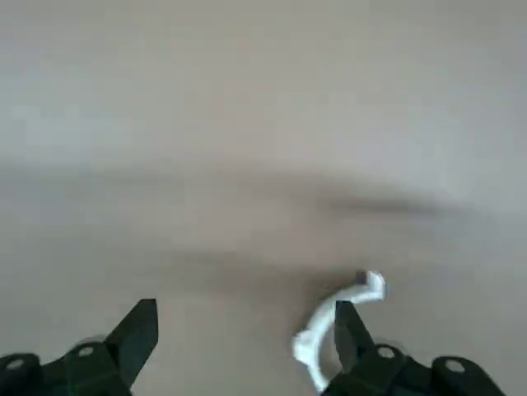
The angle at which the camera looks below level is 85°.
